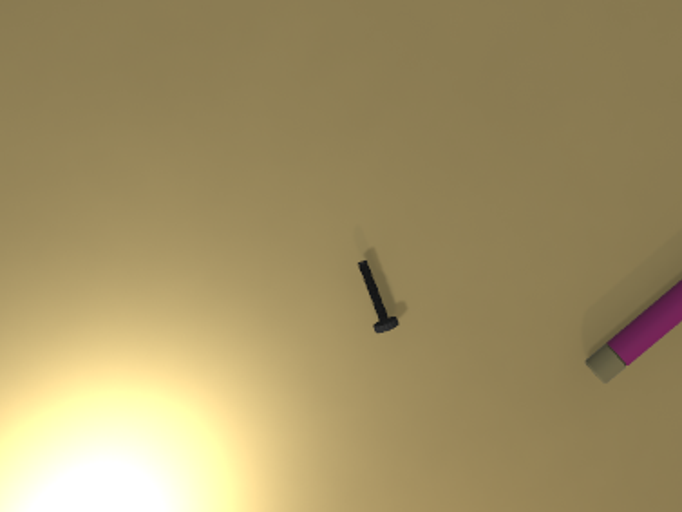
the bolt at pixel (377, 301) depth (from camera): 33.8cm.
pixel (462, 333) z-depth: 34.7cm.
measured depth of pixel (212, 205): 34.2cm.
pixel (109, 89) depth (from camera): 33.6cm.
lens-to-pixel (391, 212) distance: 33.9cm.
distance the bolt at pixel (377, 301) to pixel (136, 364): 12.2cm.
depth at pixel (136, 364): 35.6cm.
